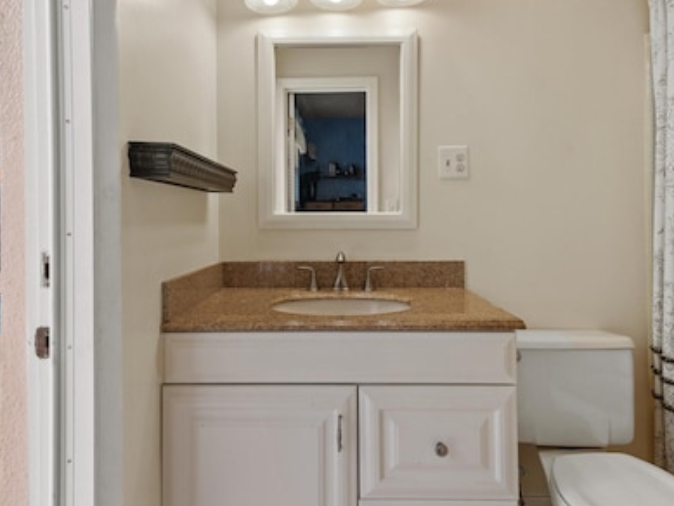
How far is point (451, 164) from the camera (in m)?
1.740
